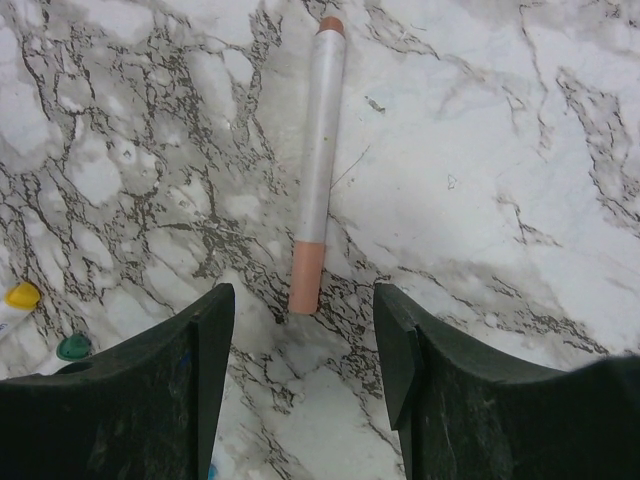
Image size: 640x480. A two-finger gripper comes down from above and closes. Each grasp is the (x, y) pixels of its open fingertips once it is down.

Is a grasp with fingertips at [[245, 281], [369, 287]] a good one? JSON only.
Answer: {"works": true}

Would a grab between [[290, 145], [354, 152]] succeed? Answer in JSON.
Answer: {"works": false, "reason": "slips"}

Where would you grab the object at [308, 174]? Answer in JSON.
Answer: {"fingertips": [[248, 248], [368, 254]]}

